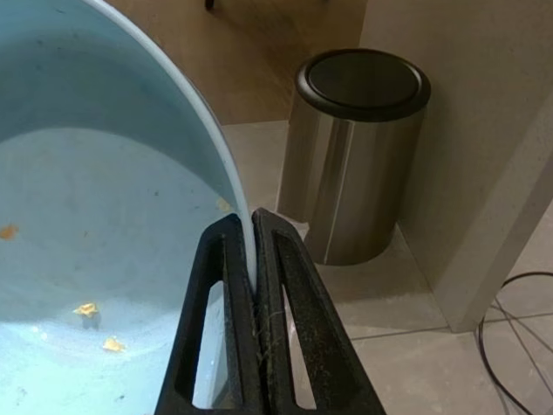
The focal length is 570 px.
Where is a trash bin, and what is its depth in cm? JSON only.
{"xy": [361, 100], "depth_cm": 82.7}
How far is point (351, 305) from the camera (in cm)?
96.1
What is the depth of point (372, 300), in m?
0.962
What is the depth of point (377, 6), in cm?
106.0
